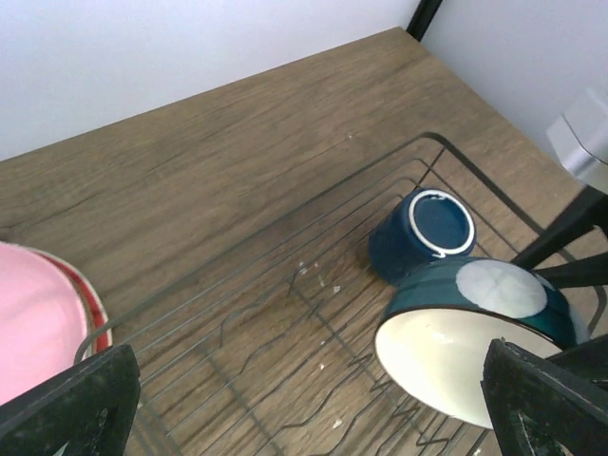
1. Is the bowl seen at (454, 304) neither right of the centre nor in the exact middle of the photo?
No
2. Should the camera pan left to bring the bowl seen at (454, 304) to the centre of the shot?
No
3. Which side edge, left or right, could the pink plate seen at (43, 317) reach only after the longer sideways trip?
Right
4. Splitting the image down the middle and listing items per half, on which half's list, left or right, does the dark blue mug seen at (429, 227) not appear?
Left
